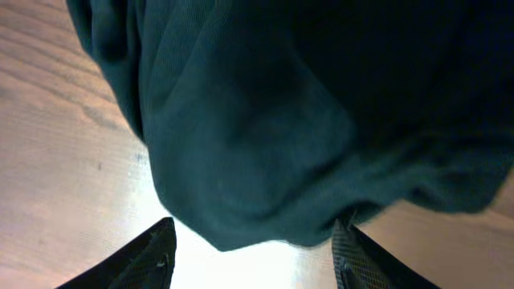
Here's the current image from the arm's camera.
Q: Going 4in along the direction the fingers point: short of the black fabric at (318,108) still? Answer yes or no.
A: no
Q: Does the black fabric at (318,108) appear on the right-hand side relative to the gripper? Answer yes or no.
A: yes
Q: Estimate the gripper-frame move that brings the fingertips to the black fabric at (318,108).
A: 1.2in to the right, 1.3in up, 2.0in forward
